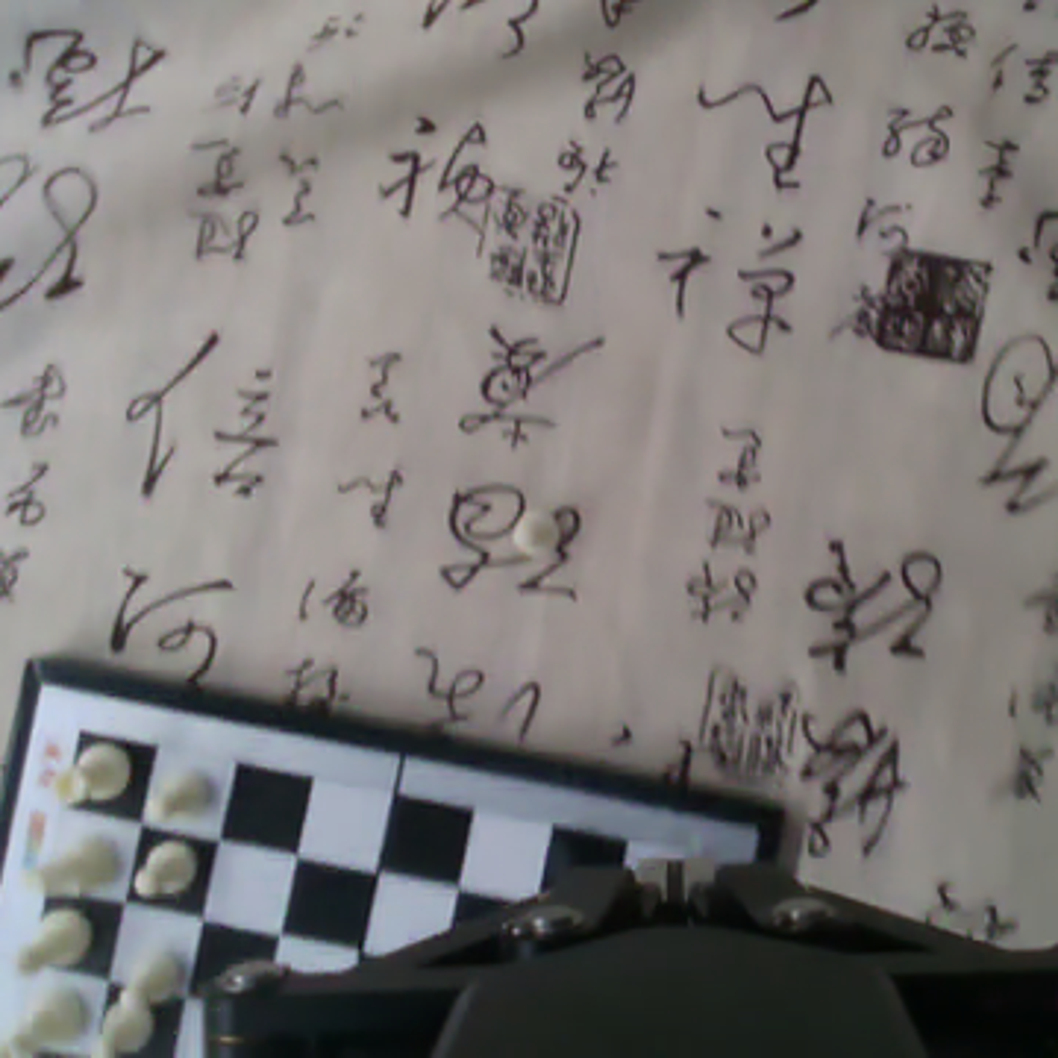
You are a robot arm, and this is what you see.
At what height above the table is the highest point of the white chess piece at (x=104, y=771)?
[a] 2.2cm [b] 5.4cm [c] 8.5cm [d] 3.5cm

[d] 3.5cm

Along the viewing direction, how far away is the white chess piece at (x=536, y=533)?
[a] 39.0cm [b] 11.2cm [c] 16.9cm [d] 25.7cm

[a] 39.0cm

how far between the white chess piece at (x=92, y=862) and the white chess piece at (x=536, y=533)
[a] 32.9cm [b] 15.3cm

[b] 15.3cm

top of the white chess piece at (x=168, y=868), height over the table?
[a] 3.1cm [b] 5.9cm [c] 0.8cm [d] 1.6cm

[a] 3.1cm

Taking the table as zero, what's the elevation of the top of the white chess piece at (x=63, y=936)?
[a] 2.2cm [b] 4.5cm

[a] 2.2cm

